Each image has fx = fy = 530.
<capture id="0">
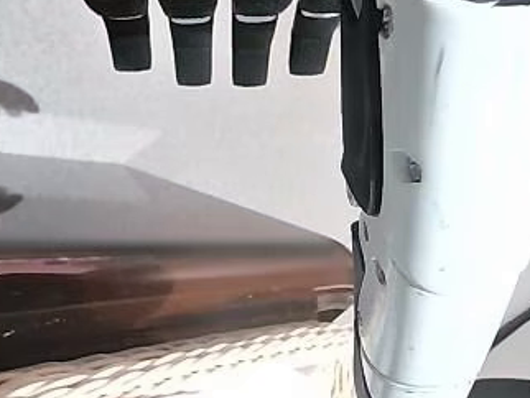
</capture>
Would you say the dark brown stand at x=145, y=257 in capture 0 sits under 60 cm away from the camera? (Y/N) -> Y.
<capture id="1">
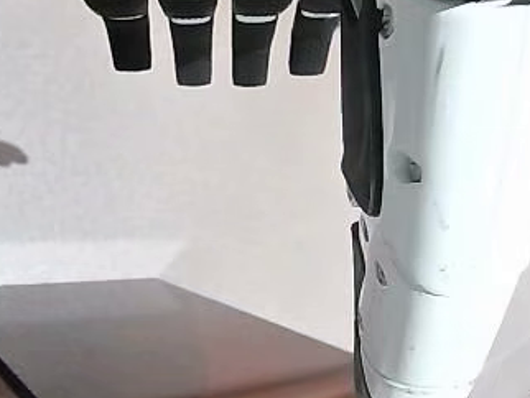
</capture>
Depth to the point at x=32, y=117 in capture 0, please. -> 57.4 cm.
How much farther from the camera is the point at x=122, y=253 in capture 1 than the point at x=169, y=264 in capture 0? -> 40.8 cm.
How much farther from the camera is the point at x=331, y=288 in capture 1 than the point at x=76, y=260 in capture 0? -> 71.5 cm.
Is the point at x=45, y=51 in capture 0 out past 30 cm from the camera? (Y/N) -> Y.
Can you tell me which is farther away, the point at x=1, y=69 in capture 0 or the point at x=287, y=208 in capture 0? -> The point at x=287, y=208 in capture 0.
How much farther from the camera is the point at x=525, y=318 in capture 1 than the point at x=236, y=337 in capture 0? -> 114.4 cm.
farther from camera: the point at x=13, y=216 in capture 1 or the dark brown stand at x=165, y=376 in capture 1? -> The point at x=13, y=216 in capture 1.
